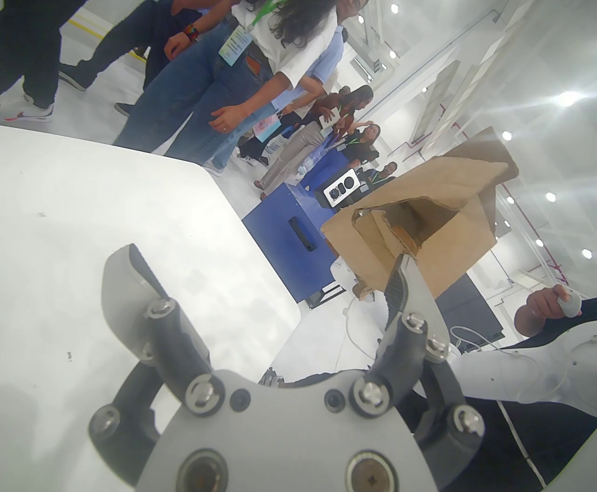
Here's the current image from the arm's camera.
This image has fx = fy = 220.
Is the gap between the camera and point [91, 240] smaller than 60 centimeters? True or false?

true

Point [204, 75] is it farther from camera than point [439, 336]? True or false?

true

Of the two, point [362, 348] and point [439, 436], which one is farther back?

point [362, 348]

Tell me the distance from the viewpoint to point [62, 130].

approximately 113.3 centimeters

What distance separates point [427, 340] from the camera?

approximately 8.1 centimeters

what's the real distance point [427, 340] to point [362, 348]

approximately 283.3 centimeters

